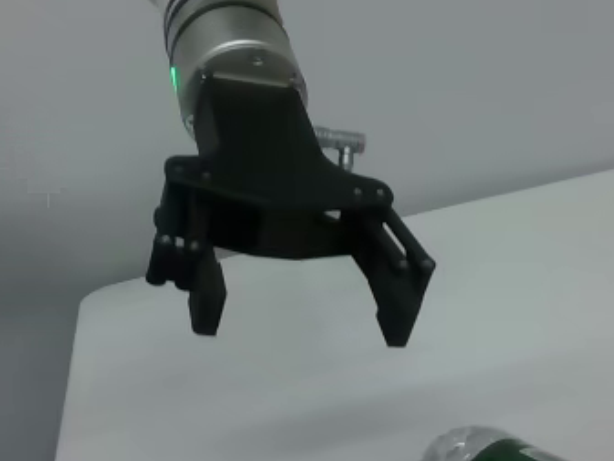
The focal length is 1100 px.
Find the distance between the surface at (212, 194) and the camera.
It's roughly 0.45 m from the lens.
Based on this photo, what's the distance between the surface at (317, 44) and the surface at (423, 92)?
About 0.10 m apart.
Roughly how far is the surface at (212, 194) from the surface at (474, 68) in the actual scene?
They're about 0.50 m apart.
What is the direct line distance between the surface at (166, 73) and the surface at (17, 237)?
Straight line: 0.18 m.
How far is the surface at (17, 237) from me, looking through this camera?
Looks like 0.89 m.
